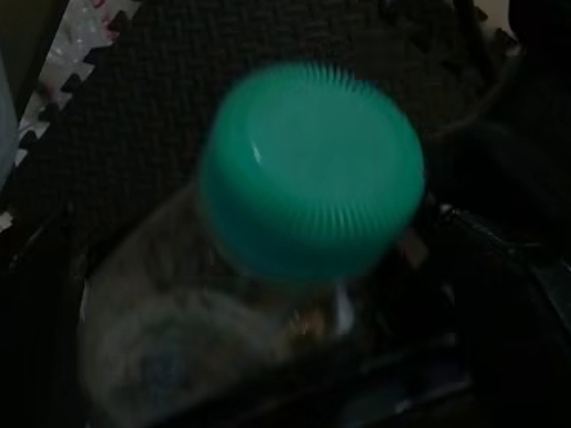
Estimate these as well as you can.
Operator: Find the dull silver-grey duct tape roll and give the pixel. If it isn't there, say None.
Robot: None
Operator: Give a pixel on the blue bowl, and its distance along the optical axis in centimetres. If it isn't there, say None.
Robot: None
Operator: Ranking the spot at (125, 85) and the green cap at (313, 171) by distance from the camera, which comes out farther? If it isn't there, say None.
Robot: That's the spot at (125, 85).
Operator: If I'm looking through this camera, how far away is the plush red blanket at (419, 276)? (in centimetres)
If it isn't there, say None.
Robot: None
Operator: Say which is more distant from the camera: the spot at (313, 204) or the spot at (184, 121).
Robot: The spot at (184, 121) is deeper.
